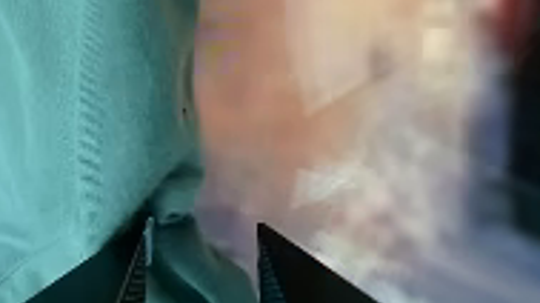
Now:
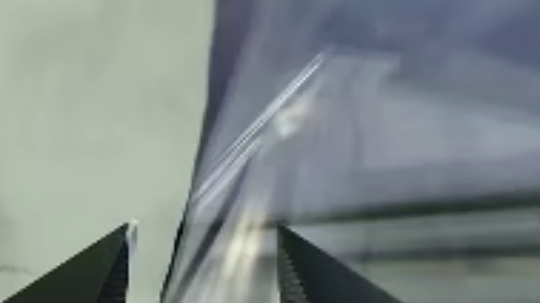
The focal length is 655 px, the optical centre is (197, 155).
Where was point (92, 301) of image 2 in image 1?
on the gripper
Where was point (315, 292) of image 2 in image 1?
on the gripper
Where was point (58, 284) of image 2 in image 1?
on the gripper
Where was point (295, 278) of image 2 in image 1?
on the gripper
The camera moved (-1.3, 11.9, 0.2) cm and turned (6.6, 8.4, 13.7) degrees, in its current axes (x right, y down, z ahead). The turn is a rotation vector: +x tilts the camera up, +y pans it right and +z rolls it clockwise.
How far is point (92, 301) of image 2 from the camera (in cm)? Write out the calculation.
Match in image 1: it moves with the camera, so can't triangulate
Depth: about 15.1 cm
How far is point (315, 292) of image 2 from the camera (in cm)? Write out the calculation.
Match in image 1: it moves with the camera, so can't triangulate
Depth: about 15.4 cm
